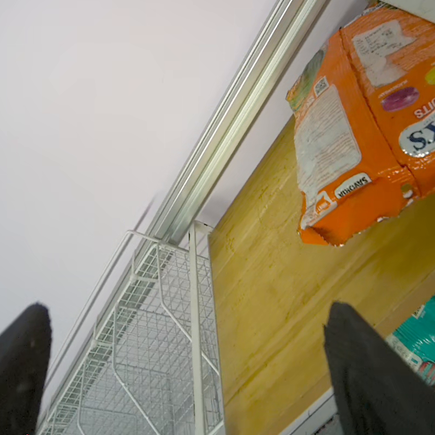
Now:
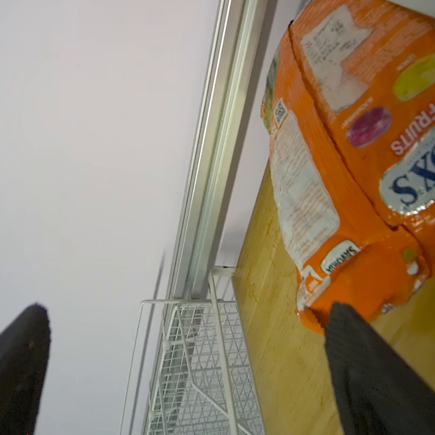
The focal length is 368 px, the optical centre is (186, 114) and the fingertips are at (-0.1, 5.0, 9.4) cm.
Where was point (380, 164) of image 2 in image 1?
[403, 123]
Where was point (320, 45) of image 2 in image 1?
[370, 42]
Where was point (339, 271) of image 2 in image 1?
[348, 197]
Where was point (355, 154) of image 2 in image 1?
[385, 115]
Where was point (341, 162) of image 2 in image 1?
[372, 120]
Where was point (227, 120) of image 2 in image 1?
[249, 106]
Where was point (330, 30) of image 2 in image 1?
[381, 34]
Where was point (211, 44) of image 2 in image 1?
[255, 39]
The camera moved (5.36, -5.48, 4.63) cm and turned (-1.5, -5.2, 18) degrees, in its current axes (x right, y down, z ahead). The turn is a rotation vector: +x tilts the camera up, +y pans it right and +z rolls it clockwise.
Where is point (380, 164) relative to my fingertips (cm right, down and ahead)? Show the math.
In image 1: (403, 123)
Lens distortion: small
Without the rotation = (403, 123) rotated by (1.5, 5.2, -18) degrees = (441, 37)
Shift in y = 37 - 164 = -127 px
Pixels from centre = 37 - 114 = -77 px
Depth = (focal length * move down - pixels from centre * move ahead) / shift = (368 * (-5.48) - (-77) * 4.63) / (-127) = (-2016.64 - (-356.51)) / (-127) = -1660.13 / (-127) = 13.1 cm
Right of the camera = (x - centre x) * depth / focal length = (380 - 186) * 13.1 / 368 = 6.9 cm
Down from the camera = (y - centre y) * depth / focal length = (164 - 114) * 13.1 / 368 = 1.8 cm
From the fingertips = (right, down, depth) - fingertips = (6.9, 1.8, 13.1) - (-0.1, 5.0, 9.4) = (7.0, -3.2, 3.7) cm
Would closing now pinch that exact spot? no
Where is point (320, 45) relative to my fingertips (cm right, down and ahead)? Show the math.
In image 1: (370, 42)
Lens distortion: small
Without the rotation = (370, 42) rotated by (1.5, 5.2, -18) degrees = (380, -34)
Shift in y = -34 - 45 = -79 px
Pixels from centre = -34 - 114 = -148 px
Depth = (focal length * move down - pixels from centre * move ahead) / shift = (368 * (-5.48) - (-148) * 4.63) / (-79) = (-2016.64 - (-685.24)) / (-79) = -1331.4 / (-79) = 16.9 cm
Right of the camera ≈ 6.2 cm
Down from the camera ≈ -3.0 cm
From the fingertips = (right, down, depth) - fingertips = (6.2, -3.0, 16.9) - (-0.1, 5.0, 9.4) = (6.3, -8.0, 7.5) cm
Would closing now pinch that exact spot? no
